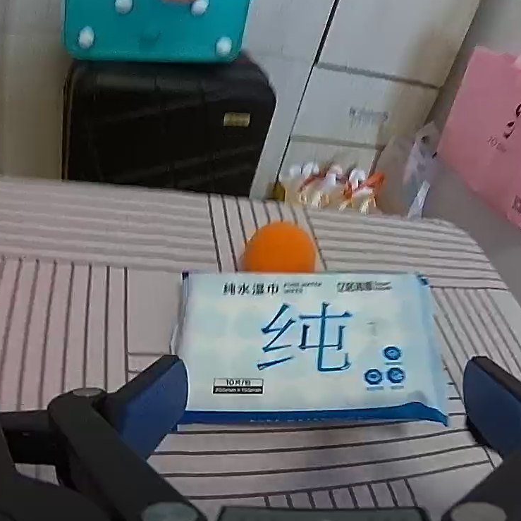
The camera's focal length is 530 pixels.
### Would a small pan to the left move the pink paper bag at (515, 139) closer to the edge of the picture?
yes

### Which way should the pink paper bag at (515, 139) slide to reach the nearer side edge of the photo, left or right?
right

